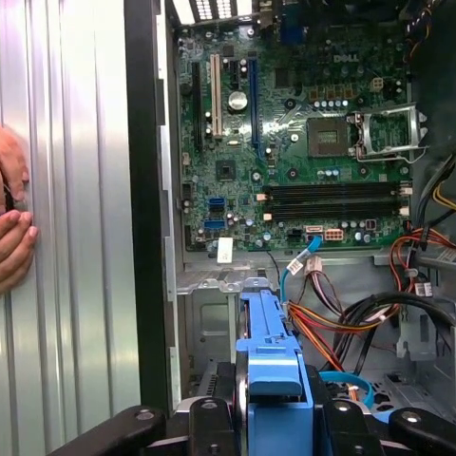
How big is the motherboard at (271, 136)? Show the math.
Physical span ≈ 24.3 cm
Edge pixels: (180, 138), (412, 135)
Span in pixels = √((412 − 180)² + (138 − 135)²) = 232 px
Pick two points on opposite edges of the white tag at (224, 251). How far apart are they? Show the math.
Physical span ≈ 2.3 cm
Edge pixels: (224, 263), (225, 238)
Span in pixels = √((225 − 224)² + (263 − 238)²) = 25 px
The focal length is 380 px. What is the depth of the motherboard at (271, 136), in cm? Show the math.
Depth = focal length × physical span / span in pixels = 380 × 24.3 / 232 = 39.8 cm
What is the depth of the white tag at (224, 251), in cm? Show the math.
Depth = focal length × physical span / span in pixels = 380 × 2.3 / 25 = 35.0 cm
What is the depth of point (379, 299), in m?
0.356
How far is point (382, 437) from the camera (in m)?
0.104
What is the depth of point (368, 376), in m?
0.413
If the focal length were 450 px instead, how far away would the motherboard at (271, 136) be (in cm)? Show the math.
Depth = focal length × physical span / span in pixels = 450 × 24.3 / 232 = 47.1 cm
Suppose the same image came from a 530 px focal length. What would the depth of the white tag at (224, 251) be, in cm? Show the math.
Depth = focal length × physical span / span in pixels = 530 × 2.3 / 25 = 48.8 cm
